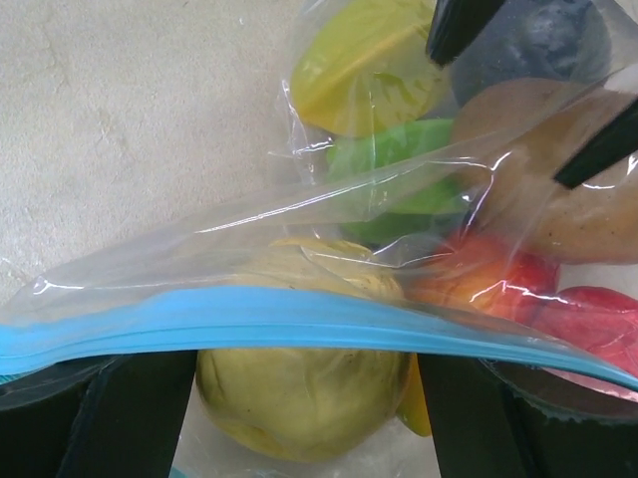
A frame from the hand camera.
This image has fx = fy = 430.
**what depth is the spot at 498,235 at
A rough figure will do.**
157 millimeters

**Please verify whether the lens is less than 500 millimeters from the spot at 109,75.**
yes

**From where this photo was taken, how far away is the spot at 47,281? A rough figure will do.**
179 millimeters

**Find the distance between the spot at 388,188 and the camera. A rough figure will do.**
172 millimeters

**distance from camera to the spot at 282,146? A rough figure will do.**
215 millimeters

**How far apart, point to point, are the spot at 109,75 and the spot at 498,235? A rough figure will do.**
191 millimeters

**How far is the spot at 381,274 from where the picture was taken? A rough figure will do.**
135 millimeters

